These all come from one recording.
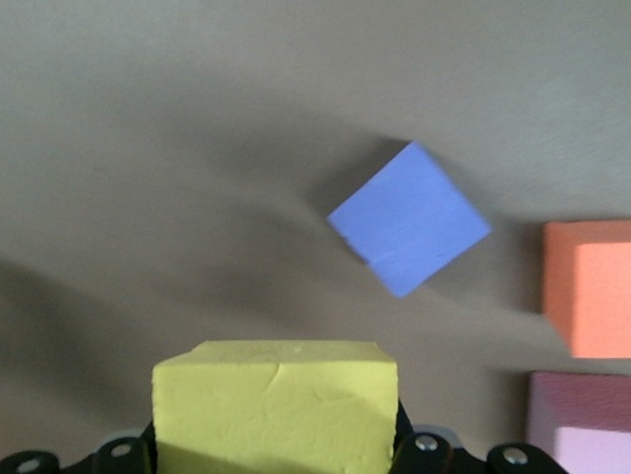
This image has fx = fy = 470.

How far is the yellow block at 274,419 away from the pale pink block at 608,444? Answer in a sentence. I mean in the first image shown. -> The direct distance between the yellow block at 274,419 and the pale pink block at 608,444 works out to 0.215 meters.
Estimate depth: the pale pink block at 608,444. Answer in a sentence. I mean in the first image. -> From the lens, the pale pink block at 608,444 is about 0.242 meters away.
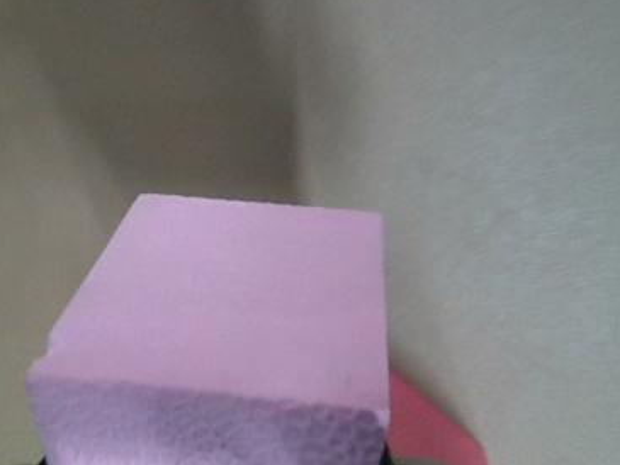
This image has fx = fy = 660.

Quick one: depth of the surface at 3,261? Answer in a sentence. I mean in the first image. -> The camera sees the surface at 3,261 at a depth of 0.376 meters.
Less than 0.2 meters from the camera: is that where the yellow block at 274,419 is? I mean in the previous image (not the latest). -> yes
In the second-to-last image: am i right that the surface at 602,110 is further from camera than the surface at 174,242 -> no
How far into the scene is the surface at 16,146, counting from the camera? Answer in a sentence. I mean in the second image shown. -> The picture puts the surface at 16,146 at a depth of 0.232 meters.
